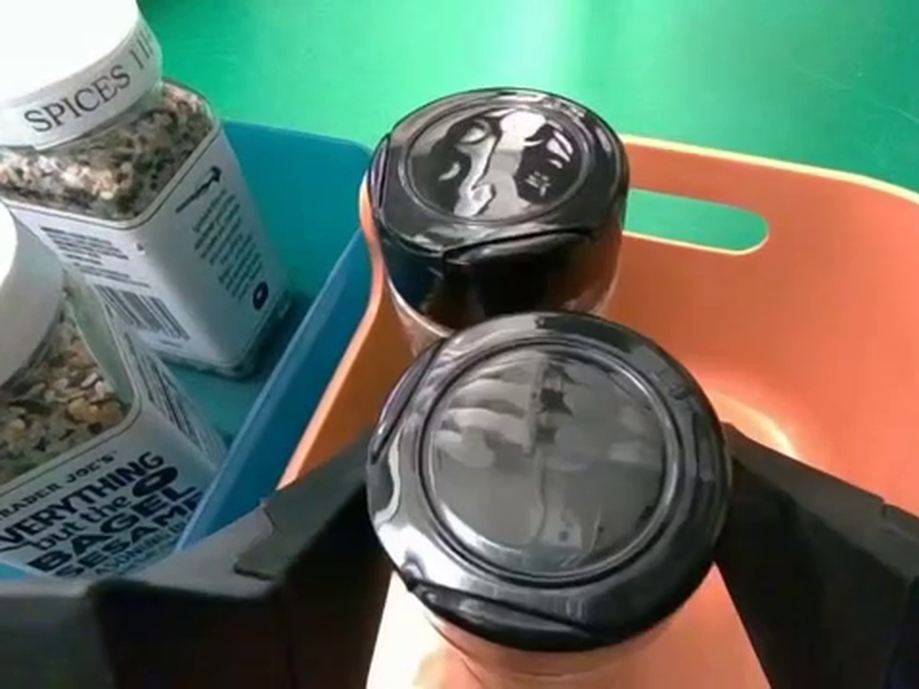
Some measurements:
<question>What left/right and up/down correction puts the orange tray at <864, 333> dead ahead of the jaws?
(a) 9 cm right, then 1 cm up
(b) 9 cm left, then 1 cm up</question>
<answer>(a) 9 cm right, then 1 cm up</answer>
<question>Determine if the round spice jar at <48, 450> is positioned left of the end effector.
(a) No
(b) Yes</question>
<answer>(b) Yes</answer>
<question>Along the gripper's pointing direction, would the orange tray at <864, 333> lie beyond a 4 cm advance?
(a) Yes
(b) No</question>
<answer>(a) Yes</answer>
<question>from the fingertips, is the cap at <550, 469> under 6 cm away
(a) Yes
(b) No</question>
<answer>(a) Yes</answer>
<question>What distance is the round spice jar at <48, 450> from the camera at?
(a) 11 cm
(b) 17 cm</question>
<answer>(a) 11 cm</answer>
